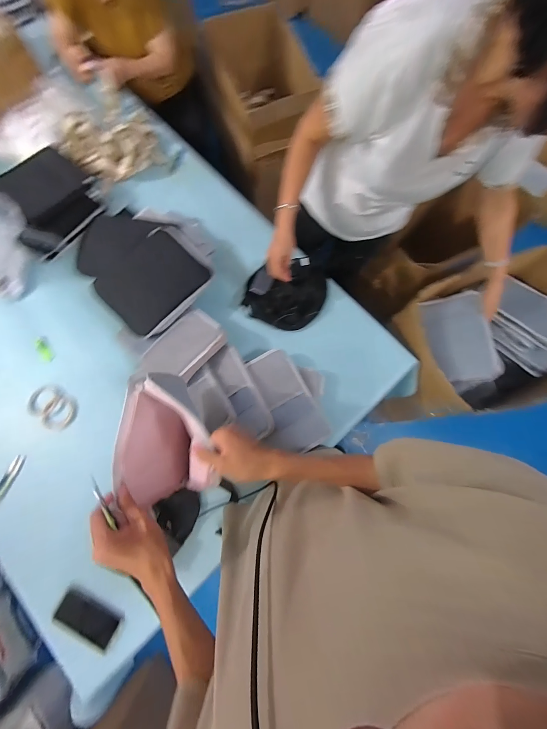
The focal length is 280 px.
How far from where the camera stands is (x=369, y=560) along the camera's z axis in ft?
0.90

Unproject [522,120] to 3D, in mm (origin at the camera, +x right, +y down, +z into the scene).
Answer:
(388, -380, 442)

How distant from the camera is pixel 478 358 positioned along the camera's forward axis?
0.92m

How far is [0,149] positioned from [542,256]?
6.788 ft

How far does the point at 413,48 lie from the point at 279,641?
78.1 centimetres

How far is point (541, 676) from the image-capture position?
5.87 inches

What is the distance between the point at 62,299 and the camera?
0.96 meters

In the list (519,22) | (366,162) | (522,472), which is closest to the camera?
(522,472)

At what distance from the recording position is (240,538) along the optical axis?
536 millimetres

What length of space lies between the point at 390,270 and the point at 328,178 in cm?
50.8

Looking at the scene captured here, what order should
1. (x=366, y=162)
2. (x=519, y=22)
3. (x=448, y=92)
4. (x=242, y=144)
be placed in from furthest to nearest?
(x=242, y=144)
(x=366, y=162)
(x=448, y=92)
(x=519, y=22)

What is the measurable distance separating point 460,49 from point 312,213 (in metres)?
0.47

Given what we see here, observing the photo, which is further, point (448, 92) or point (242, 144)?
point (242, 144)

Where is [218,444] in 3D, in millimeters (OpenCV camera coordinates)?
(-85, 124, 442)

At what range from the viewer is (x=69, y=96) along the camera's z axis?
1.04 meters

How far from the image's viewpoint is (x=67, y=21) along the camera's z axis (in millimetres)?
1102

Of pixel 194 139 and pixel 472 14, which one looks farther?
pixel 194 139

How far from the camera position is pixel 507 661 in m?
0.16

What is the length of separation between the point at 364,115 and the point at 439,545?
67.7 cm

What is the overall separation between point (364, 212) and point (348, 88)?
0.842 ft

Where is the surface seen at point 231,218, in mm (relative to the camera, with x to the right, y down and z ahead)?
(-161, -558, 1086)

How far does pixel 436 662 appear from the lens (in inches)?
7.07

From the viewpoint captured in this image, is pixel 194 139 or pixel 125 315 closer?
pixel 125 315
